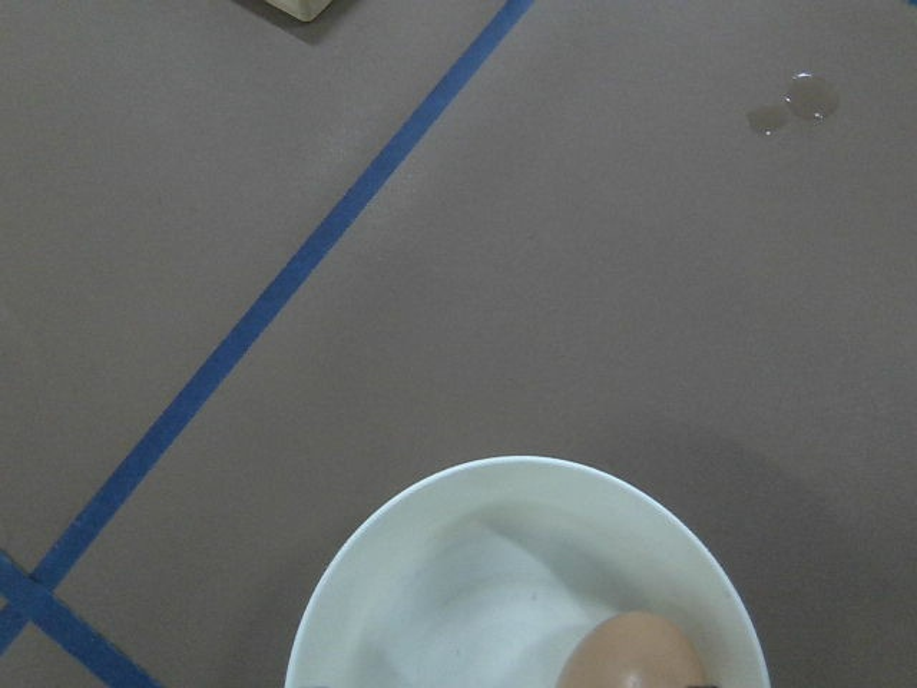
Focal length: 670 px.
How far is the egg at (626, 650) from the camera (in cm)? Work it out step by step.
Physical size ≈ 3.4 cm
Endpoints: (575, 650), (694, 650)
Size in the image = 694 − 575 = 119 px
Distance = focal length × physical size ÷ size in the image = 670 × 3.4 ÷ 119 = 19.1 cm
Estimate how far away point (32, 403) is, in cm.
23.4
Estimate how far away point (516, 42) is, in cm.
28.8
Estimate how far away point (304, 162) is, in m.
0.268
